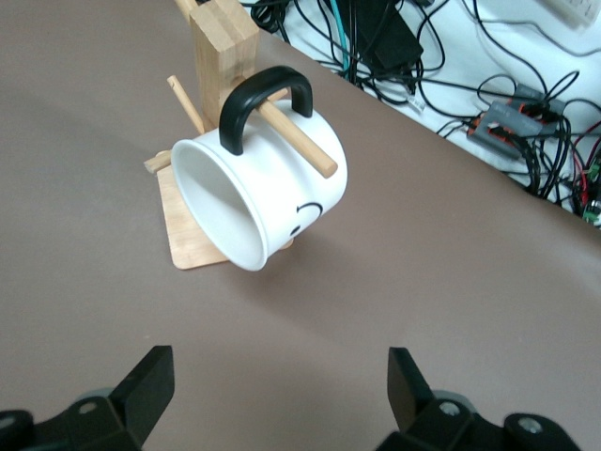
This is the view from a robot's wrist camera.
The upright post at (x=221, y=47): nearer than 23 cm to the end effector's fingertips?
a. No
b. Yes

b. Yes

